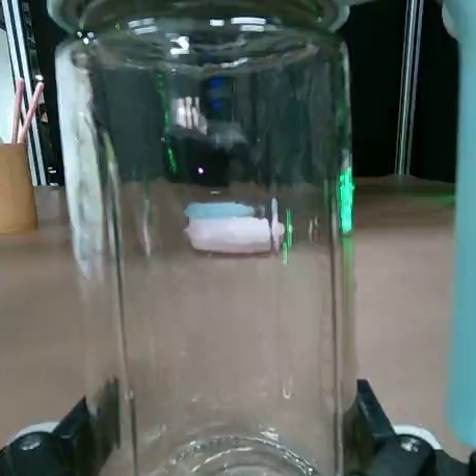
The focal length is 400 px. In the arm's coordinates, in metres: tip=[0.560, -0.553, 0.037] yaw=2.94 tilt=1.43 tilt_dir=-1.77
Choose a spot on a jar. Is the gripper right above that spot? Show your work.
Jar: at (206, 113)
Spot straight below the gripper: (241, 468)
Offset right in the image ~ 0.000 m
Offset up in the image ~ -0.041 m (as if seen from straight overhead; perspective puts the point's pixel above the landing spot)
Image right, in the arm's axes = (cos(yaw), sin(yaw)) = (cos(2.94), sin(2.94)) = (-0.980, 0.200)
Image up, in the arm's axes = (-sin(yaw), cos(yaw)) = (-0.200, -0.980)
Move = offset right * image right + offset up * image up = 0.000 * (-0.980, 0.200) + (-0.041) * (-0.200, -0.980) = (0.008, 0.040) m
Goal = tip + move = (0.560, -0.553) + (0.008, 0.040) = (0.568, -0.513) m
Distance to move = sqrt(0.008**2 + 0.040**2) = 0.041 m
Lined up (within 0.02 m)? 0.041 >= 0.02, so no
